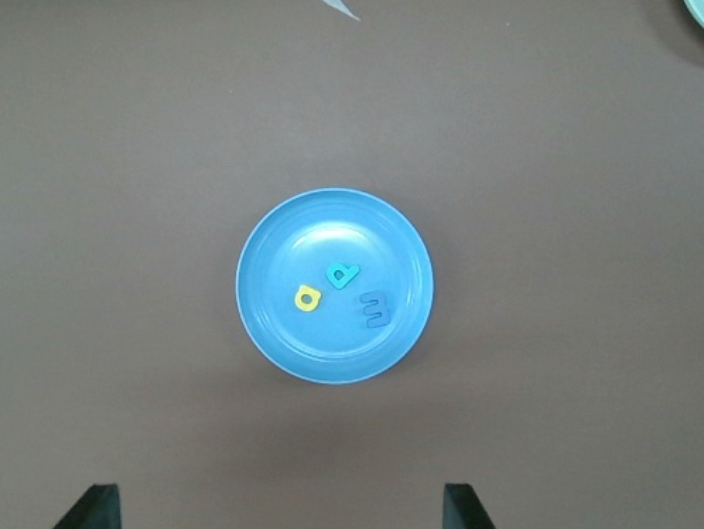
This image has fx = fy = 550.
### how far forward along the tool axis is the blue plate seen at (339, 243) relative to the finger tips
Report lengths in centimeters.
about 40.7 cm

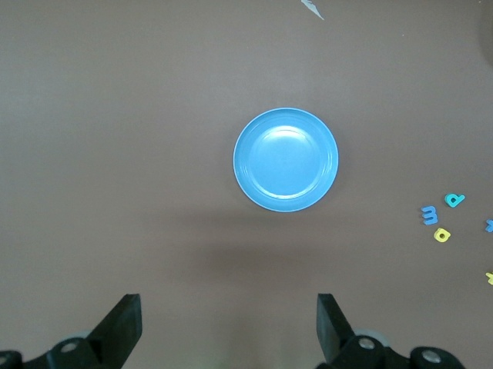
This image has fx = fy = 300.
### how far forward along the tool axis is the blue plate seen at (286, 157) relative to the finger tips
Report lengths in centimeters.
about 42.6 cm

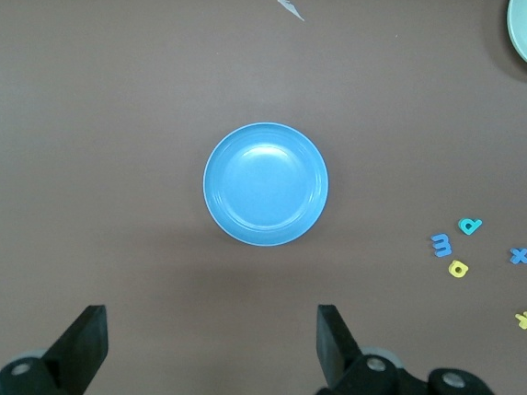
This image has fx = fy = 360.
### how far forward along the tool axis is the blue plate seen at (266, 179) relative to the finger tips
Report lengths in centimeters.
about 42.3 cm

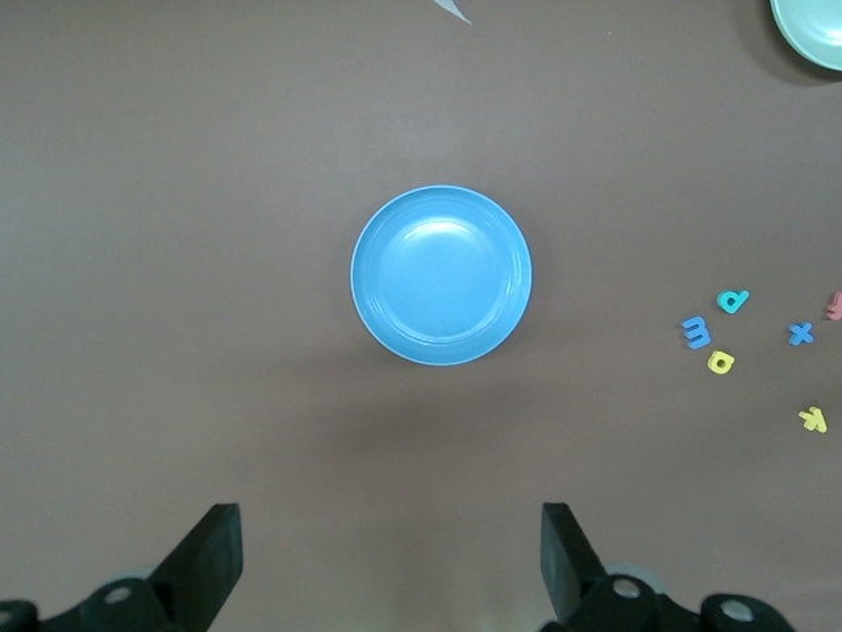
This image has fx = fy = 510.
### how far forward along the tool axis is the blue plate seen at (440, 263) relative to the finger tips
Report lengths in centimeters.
about 41.8 cm

